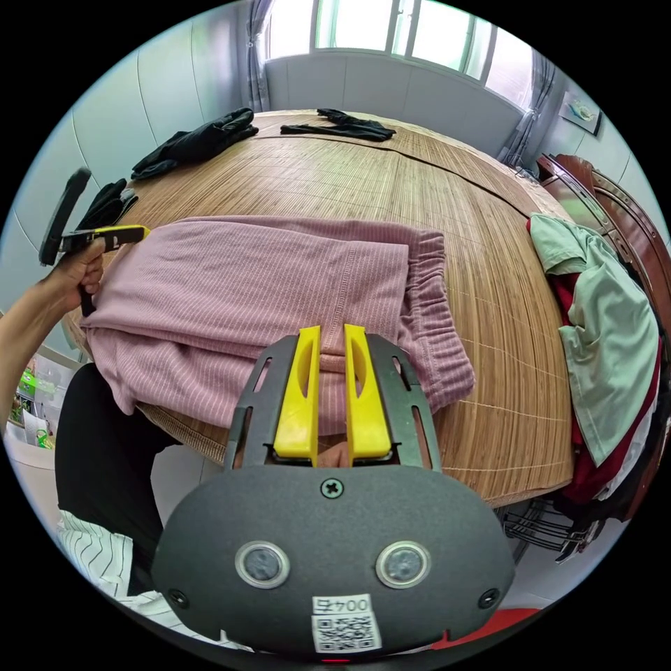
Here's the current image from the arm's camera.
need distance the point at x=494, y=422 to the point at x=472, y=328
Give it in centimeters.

around 13.5 centimeters

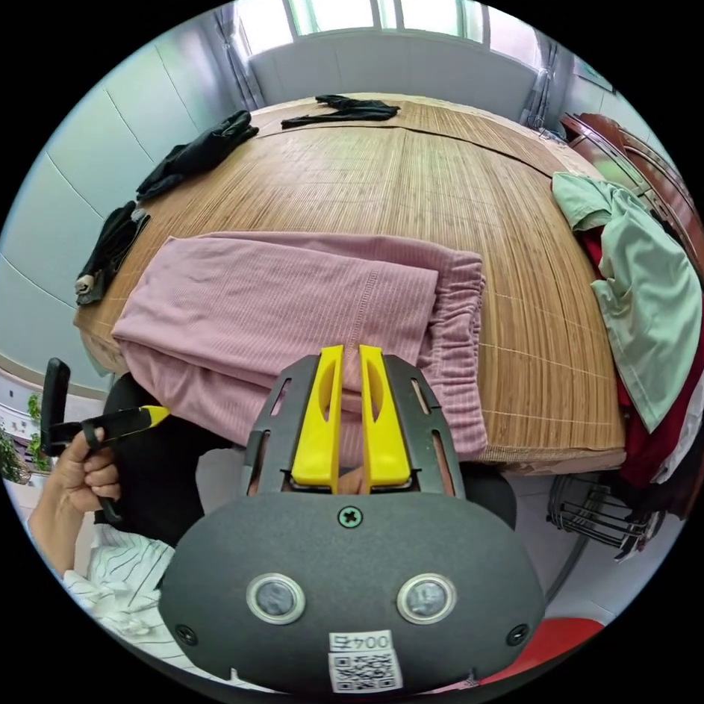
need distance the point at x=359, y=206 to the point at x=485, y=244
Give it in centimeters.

around 23.3 centimeters

